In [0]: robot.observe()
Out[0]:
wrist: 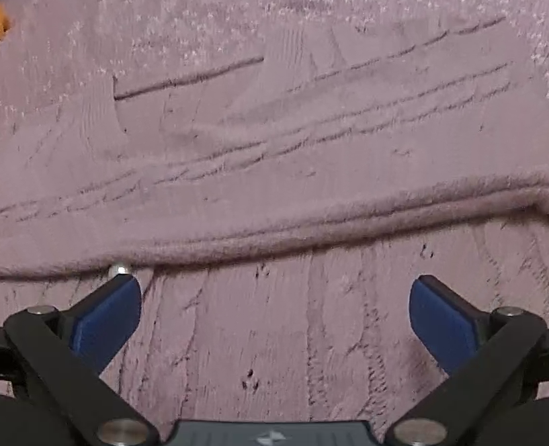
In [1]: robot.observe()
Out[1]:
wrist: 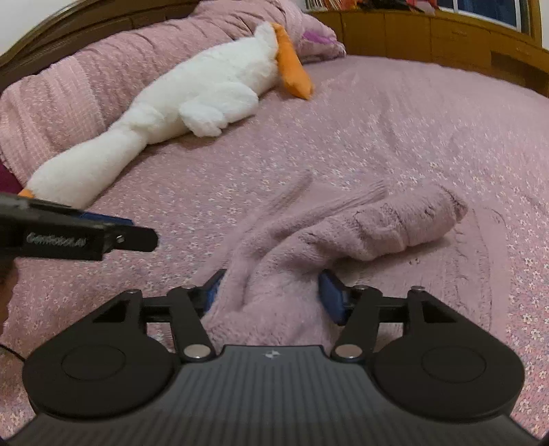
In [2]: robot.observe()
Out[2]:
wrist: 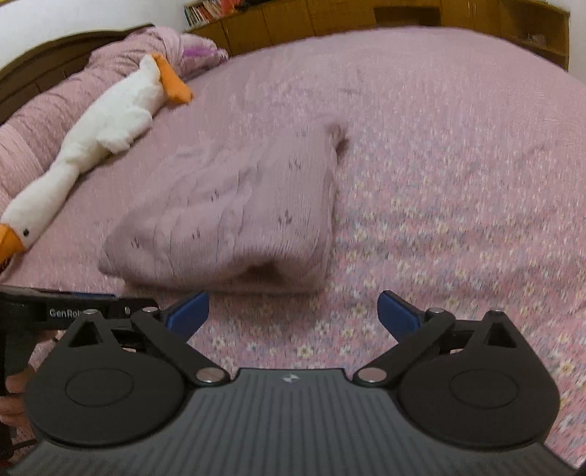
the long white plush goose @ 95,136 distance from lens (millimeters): 594
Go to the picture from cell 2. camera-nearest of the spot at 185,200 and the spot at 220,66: spot at 185,200
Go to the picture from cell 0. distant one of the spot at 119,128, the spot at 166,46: spot at 166,46
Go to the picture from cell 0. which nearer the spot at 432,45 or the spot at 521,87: spot at 521,87
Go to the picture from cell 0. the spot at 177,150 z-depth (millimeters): 295
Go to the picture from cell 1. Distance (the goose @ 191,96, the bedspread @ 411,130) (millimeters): 457
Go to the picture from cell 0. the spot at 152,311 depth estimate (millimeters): 212
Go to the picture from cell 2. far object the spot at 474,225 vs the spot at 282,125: spot at 282,125
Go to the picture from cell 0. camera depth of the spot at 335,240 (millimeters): 213
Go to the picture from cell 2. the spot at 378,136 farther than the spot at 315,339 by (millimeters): 158
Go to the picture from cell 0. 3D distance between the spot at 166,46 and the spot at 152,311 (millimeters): 328
